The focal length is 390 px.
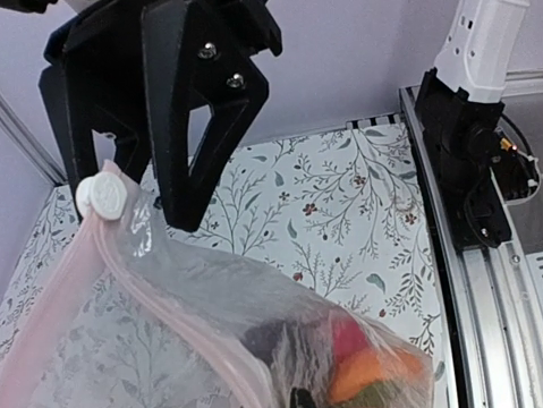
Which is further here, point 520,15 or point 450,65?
point 450,65

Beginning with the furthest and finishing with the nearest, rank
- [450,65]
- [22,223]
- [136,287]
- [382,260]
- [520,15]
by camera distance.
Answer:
1. [22,223]
2. [382,260]
3. [450,65]
4. [520,15]
5. [136,287]

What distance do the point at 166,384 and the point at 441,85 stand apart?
17.09 inches

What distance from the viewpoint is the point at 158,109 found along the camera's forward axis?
11.8 cm

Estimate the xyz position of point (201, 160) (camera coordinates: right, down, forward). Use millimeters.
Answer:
(-26, -16, 143)

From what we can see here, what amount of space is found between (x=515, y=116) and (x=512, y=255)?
0.24m

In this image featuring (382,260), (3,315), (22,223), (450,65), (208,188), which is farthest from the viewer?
(22,223)

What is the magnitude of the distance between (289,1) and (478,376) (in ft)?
1.69

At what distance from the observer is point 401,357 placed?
0.896 ft

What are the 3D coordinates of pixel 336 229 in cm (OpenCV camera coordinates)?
(7.8, 3.1, 46.2)

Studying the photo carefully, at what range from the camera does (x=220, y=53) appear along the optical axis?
0.449 feet

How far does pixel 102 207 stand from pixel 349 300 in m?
0.33

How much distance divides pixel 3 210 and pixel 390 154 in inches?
27.85

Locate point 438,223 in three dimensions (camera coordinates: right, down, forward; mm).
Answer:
(197, 23, 429)

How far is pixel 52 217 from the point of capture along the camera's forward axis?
67.8cm

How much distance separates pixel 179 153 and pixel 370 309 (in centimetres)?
32.1

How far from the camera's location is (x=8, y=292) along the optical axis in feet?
1.92

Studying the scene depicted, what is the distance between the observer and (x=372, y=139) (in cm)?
54.2

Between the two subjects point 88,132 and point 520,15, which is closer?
point 88,132

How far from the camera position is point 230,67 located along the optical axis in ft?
0.47

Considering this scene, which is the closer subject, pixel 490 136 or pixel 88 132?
pixel 88 132

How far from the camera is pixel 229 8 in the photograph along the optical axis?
13.5 cm

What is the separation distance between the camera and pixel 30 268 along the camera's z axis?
1.987ft
